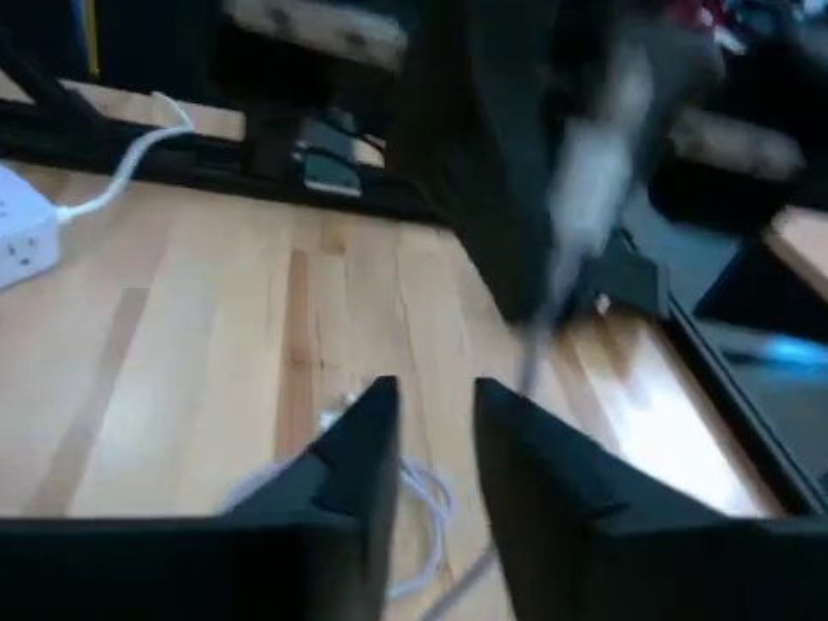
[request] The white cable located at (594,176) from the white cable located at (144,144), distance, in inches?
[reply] Looks like 18.2 inches.
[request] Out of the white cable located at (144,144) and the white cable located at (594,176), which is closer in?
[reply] The white cable located at (594,176) is closer.
